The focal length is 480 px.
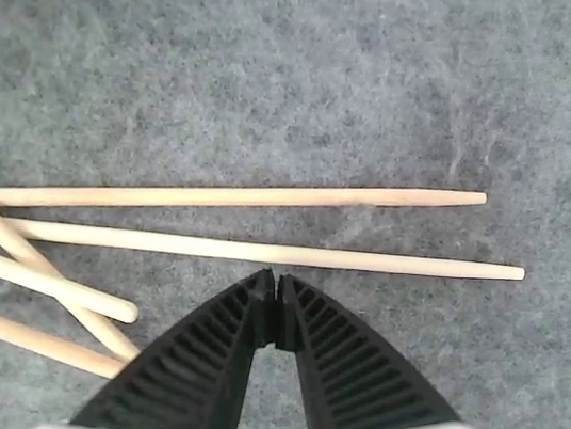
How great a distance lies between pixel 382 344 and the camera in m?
0.101

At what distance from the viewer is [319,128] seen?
15.8 centimetres

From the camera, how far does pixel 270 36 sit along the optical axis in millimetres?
158

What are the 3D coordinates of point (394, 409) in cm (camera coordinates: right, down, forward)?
(1.9, 3.4, 8.4)

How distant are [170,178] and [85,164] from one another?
1.02 inches

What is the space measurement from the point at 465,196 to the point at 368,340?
76mm

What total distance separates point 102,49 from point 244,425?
12.5 cm

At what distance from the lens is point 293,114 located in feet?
0.516

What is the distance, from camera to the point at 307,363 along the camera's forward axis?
0.098 metres

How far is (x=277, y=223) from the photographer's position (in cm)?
15.5

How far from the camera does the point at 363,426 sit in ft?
0.266

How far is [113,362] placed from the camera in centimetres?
14.3

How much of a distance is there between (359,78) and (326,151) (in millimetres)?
27

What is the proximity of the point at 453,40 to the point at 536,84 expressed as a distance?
0.107ft

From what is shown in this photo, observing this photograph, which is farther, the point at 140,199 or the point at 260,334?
the point at 140,199

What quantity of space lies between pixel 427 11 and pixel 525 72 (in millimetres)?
40

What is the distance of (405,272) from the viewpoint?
0.154 meters

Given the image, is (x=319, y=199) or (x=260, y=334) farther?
(x=319, y=199)

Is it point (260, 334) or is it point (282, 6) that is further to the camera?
point (282, 6)

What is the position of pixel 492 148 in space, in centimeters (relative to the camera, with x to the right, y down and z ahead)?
(7.0, -2.2, 15.9)

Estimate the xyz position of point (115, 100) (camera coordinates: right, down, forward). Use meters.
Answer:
(-0.053, -0.036, 0.155)
